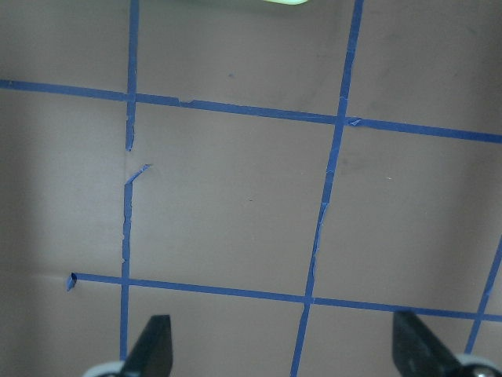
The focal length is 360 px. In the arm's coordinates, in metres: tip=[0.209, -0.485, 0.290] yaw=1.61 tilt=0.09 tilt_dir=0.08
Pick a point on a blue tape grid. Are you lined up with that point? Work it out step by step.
Blue tape grid: pixel (131, 97)
Where the gripper would land: (263, 190)
Offset right in the image ≈ -0.149 m
Offset up in the image ≈ 0.114 m
Image right, in the arm's axes = (cos(yaw), sin(yaw)) = (cos(1.61), sin(1.61)) = (-0.039, 0.999)
Image up, in the arm's axes = (-sin(yaw), cos(yaw)) = (-0.999, -0.039)
Move = offset right * image right + offset up * image up = -0.149 * (-0.039, 0.999) + 0.114 * (-0.999, -0.039) = (-0.108, -0.153) m
Target = tip + move = (0.209, -0.485) + (-0.108, -0.153) = (0.101, -0.638) m
Distance to move = sqrt((-0.108)^2 + (-0.153)^2) = 0.187 m
Lined up (within 0.02 m)? 0.187 >= 0.02, so no
